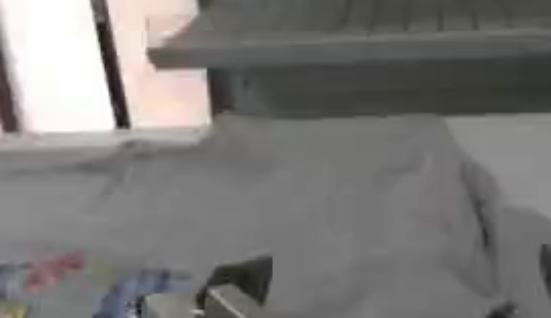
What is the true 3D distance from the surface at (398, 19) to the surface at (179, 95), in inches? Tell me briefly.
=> Approximately 32.2 inches.
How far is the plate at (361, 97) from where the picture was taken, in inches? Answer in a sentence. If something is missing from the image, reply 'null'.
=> null
